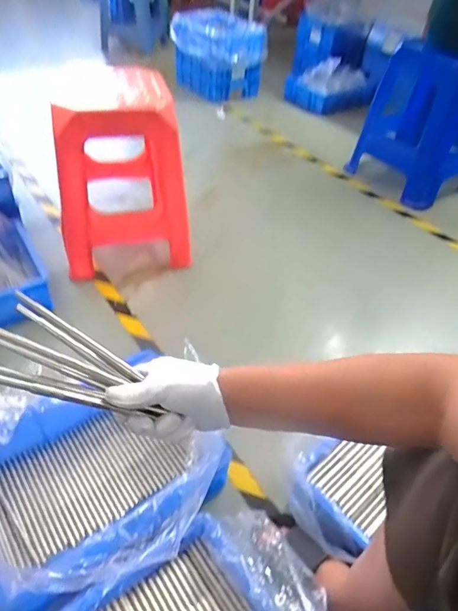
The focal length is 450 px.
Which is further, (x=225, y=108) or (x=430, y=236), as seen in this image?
(x=225, y=108)

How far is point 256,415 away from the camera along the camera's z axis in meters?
0.432

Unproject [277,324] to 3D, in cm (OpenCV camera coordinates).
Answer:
(12.9, 5.0, 120.0)

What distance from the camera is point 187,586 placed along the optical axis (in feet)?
2.193

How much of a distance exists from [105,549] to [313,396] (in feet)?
1.453

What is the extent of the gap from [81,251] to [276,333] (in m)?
0.600

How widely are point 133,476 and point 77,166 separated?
79.2 cm

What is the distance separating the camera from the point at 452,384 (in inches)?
14.65

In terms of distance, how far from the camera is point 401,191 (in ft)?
6.012

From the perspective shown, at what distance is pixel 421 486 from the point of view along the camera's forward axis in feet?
1.577

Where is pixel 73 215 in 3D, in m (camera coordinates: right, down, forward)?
(-0.426, -0.246, 1.233)

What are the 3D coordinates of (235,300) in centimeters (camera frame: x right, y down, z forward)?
(1.8, -1.4, 120.7)

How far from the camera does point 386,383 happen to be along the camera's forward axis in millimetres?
391

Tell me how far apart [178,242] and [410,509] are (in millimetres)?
1018

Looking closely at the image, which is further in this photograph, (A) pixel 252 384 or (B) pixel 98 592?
(B) pixel 98 592

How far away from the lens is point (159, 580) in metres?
0.672

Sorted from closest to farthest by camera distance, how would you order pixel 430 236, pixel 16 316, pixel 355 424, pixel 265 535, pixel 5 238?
pixel 355 424 → pixel 265 535 → pixel 16 316 → pixel 5 238 → pixel 430 236

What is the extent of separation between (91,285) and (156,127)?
0.476 m

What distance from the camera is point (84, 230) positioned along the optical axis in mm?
1249

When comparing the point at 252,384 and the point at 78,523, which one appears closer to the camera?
the point at 252,384

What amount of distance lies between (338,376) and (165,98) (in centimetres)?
107.3

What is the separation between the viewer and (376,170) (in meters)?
1.775

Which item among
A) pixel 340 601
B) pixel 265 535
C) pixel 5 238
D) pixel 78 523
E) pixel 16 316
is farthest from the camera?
pixel 5 238
